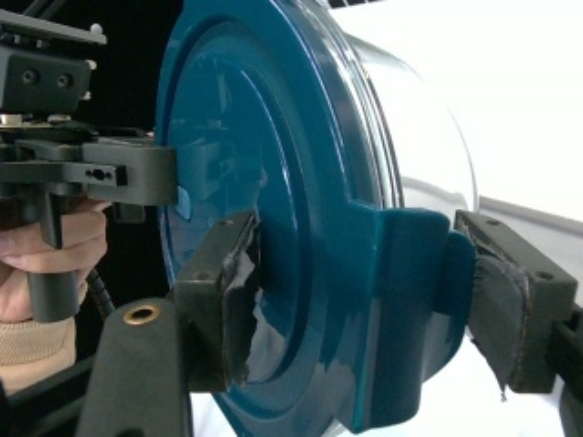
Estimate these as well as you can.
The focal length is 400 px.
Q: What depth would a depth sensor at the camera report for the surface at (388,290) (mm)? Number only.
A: 67
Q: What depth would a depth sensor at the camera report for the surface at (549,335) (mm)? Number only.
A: 64
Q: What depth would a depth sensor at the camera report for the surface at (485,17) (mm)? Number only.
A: 474
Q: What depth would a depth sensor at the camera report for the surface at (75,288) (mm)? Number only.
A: 243
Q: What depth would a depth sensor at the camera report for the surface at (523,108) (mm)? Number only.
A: 401
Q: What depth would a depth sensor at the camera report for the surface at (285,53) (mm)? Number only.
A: 84
